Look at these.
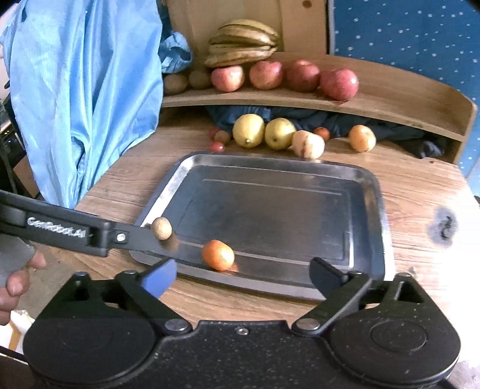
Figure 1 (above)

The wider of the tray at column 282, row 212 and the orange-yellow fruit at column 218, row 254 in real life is the tray.
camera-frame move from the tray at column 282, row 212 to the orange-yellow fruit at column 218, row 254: 0.074 meters left, 0.040 meters down and 0.057 meters back
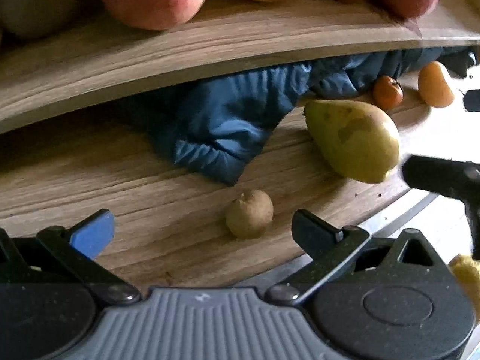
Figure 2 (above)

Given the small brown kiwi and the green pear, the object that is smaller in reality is the small brown kiwi.
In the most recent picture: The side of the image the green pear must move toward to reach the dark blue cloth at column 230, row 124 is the left.
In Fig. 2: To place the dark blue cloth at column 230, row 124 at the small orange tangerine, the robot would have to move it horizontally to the right in the image.
